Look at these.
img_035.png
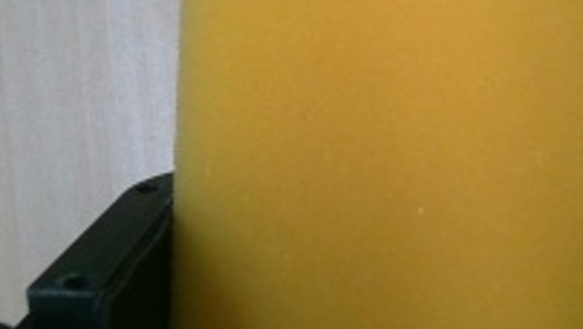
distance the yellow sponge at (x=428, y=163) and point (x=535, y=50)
About 19 mm.

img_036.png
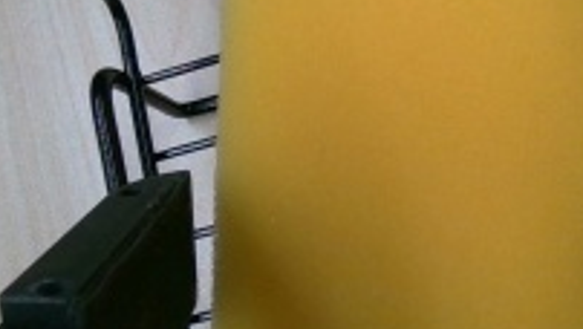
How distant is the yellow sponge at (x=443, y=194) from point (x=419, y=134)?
11 mm or so.

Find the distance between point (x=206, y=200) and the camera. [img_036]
Close to 171 mm.

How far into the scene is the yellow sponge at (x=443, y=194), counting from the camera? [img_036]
Around 85 mm.

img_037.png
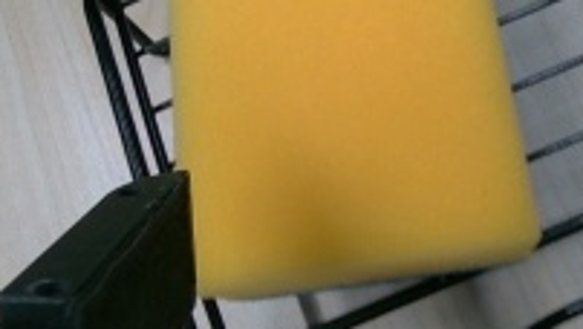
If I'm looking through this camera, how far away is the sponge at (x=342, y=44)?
Its depth is about 126 mm.

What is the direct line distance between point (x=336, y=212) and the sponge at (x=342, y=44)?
34 mm or so.

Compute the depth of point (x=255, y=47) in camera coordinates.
Depth: 131 mm.

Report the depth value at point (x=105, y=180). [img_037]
Close to 211 mm.

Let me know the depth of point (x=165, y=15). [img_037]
222 mm, roughly.

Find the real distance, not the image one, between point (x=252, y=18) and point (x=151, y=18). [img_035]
Approximately 124 mm.

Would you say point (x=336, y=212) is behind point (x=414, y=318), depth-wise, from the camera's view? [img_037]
no

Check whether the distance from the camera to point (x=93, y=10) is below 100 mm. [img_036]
no

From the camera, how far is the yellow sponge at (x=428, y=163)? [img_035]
It's 74 mm away.

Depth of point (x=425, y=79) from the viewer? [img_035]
Looks like 75 mm.

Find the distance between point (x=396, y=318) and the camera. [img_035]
Point (x=396, y=318) sits about 73 mm away.

